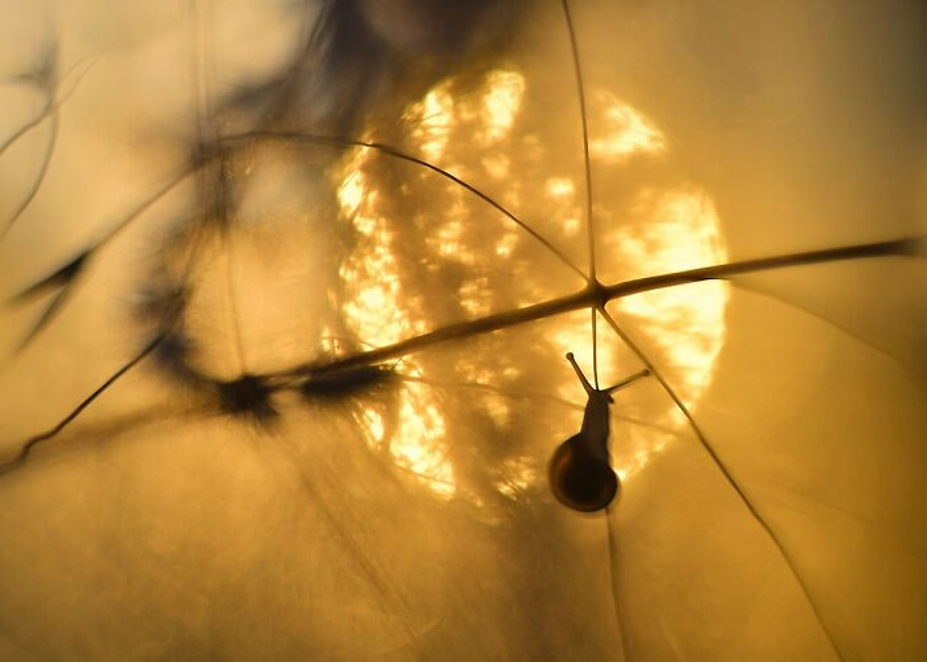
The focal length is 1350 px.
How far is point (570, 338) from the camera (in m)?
0.164
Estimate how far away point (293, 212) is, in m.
0.171
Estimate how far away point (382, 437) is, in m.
0.167
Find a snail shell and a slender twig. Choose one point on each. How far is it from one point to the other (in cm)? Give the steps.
Snail shell: pixel (582, 477), depth ≈ 16.0 cm
Slender twig: pixel (601, 301), depth ≈ 16.3 cm
Difference across the image ≈ 2.1 cm
Depth difference = 16.3 - 16.0 = 0.3 cm
Distance = √(difference across the image² + depth difference²) = √(2.1² + 0.3²) = 2.1 cm
